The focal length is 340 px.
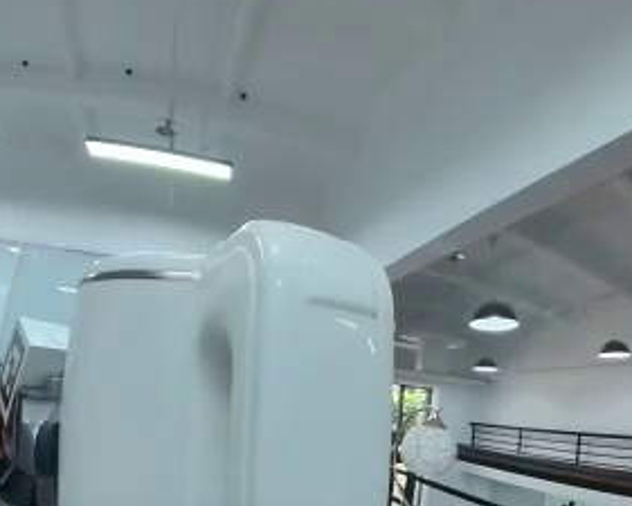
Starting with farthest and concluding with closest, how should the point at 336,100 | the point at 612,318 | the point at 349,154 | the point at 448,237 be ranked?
the point at 612,318 > the point at 349,154 > the point at 336,100 > the point at 448,237

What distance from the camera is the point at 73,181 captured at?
3.485 meters

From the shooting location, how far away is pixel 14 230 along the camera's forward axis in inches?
121.02

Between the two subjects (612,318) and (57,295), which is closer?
(57,295)

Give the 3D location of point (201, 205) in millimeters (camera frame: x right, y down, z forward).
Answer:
(-1308, -578, 3903)

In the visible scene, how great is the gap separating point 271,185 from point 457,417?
20.619 feet

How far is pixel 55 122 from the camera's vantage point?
3137mm

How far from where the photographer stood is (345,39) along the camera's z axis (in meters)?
2.637

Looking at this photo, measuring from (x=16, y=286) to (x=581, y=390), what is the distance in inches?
338.29

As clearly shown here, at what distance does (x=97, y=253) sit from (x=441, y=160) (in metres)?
3.354

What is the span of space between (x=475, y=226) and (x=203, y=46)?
2544 mm

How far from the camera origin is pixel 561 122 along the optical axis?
1352mm

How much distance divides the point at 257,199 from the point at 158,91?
5.347 feet

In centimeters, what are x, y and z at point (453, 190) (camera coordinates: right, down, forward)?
(79.3, -38.9, 197.8)

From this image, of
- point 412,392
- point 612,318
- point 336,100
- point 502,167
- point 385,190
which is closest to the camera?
point 502,167

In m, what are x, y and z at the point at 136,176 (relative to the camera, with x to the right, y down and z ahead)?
(-2.032, -0.956, 3.734)

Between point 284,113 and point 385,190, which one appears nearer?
point 385,190

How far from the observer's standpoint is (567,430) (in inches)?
194.40

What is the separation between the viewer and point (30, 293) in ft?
9.555

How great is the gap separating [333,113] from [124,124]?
6.823 feet

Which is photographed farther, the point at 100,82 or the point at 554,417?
the point at 554,417

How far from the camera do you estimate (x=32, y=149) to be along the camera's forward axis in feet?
11.218

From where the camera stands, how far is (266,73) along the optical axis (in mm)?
2967
